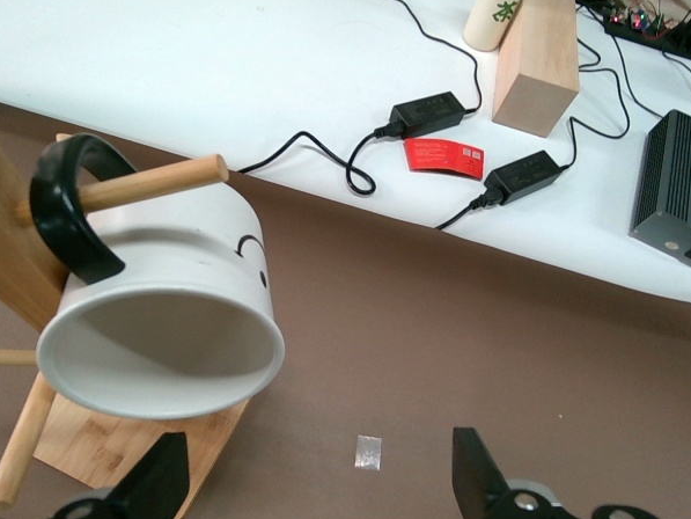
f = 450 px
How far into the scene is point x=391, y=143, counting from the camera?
64.5 centimetres
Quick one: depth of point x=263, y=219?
53.9 centimetres
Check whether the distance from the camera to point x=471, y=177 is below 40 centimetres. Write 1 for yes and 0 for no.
0
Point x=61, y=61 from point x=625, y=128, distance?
87.8 centimetres
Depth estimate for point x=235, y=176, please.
56.6 centimetres
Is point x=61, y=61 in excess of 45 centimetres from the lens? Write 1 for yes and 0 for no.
1
